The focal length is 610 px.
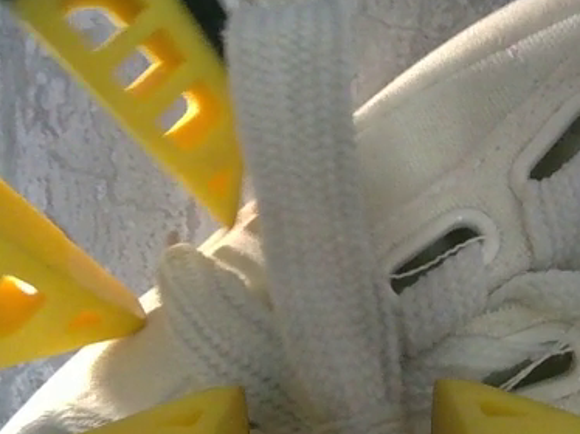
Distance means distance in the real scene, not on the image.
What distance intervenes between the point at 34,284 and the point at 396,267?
61mm

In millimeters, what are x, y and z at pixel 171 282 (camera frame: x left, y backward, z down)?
(20, -108, 11)

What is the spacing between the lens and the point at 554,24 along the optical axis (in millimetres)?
106

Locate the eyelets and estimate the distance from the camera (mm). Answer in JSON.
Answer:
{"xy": [456, 245], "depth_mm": 101}

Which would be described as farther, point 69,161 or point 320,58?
point 69,161

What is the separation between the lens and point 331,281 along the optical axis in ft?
0.295

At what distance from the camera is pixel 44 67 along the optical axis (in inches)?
8.54

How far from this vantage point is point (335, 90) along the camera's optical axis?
0.085 m

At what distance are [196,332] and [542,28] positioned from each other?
0.271 ft

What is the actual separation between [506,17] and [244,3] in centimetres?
9.1

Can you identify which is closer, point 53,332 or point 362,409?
point 362,409

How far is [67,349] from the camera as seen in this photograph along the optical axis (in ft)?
0.380

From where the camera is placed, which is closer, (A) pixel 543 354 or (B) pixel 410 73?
(A) pixel 543 354

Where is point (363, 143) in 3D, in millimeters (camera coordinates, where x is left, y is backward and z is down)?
(-15, -123, -15)

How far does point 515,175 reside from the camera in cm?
10.2

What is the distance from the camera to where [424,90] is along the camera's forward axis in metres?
0.119

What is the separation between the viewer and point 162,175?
0.198 metres

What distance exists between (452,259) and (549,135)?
0.029 meters
